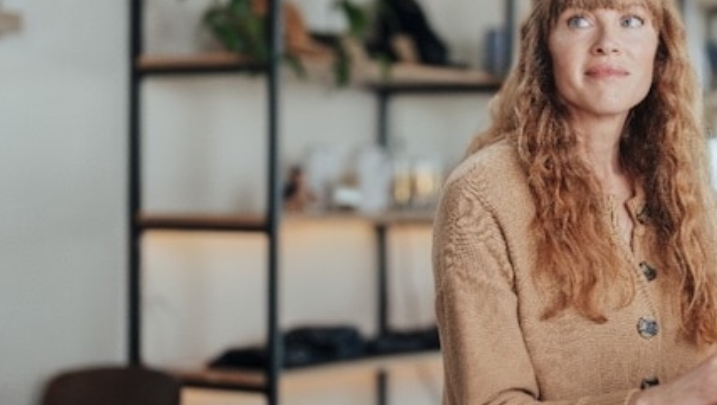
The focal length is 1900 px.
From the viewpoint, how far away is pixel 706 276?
2.54 m

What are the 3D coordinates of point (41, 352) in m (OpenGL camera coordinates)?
(-0.77, -0.36, -4.72)

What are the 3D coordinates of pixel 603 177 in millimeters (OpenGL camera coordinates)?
(331, 34, -2552)

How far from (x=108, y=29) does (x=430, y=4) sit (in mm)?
1349

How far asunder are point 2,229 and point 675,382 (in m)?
2.66

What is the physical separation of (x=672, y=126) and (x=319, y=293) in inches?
119

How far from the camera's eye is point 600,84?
2471mm

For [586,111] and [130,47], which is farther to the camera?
[130,47]

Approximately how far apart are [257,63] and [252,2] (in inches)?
8.8

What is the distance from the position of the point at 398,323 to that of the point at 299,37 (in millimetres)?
1239

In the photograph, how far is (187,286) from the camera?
16.9ft

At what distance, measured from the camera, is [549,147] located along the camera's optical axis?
2.50 m

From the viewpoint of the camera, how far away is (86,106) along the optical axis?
4.83 metres

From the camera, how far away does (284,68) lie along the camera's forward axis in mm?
5011

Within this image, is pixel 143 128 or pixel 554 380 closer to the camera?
pixel 554 380

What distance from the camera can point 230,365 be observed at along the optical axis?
4.93 meters

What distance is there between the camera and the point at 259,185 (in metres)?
5.37

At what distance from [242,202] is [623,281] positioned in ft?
9.56

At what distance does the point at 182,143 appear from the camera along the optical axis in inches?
202

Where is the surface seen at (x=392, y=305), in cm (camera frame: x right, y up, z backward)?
(10, -32, -587)

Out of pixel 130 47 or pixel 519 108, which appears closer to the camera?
pixel 519 108
